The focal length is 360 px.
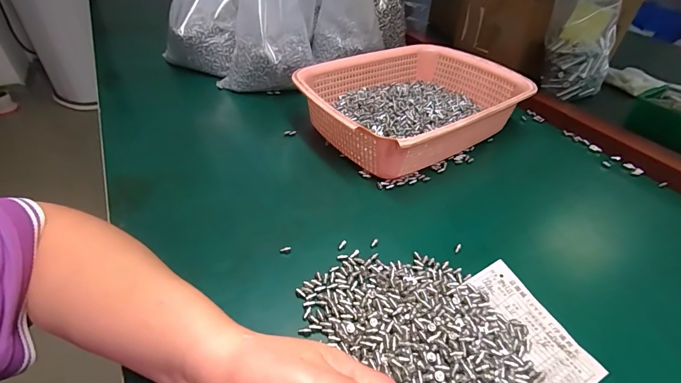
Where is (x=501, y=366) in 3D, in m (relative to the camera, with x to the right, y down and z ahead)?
(0.114, 0.125, 0.254)

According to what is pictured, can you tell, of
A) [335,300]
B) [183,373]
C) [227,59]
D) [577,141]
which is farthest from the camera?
[227,59]

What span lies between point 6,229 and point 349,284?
0.810 ft

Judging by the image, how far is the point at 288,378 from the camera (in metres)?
0.176

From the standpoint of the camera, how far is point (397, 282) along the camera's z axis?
11.99 inches

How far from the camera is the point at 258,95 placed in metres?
0.579

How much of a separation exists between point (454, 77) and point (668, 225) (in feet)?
1.137

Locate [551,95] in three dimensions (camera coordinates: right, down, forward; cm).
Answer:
(35.9, -16.4, 60.5)

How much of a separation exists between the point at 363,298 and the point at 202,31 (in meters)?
0.500

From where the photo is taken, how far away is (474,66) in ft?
1.798

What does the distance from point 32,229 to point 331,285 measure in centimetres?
22.4

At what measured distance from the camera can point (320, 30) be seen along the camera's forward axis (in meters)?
0.629

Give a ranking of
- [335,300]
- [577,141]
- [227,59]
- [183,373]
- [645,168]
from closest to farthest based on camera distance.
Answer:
[183,373] → [335,300] → [645,168] → [577,141] → [227,59]

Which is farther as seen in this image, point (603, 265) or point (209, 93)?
point (209, 93)

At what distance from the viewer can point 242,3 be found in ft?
1.864

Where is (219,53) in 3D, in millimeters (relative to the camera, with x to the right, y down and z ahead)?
(-200, -228, 588)

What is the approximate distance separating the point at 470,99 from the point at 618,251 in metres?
0.291

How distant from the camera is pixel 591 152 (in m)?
0.507

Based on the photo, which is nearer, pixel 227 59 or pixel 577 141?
pixel 577 141

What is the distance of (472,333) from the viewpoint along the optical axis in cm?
26.7

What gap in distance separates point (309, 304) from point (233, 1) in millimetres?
503

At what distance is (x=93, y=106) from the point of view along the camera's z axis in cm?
210.7
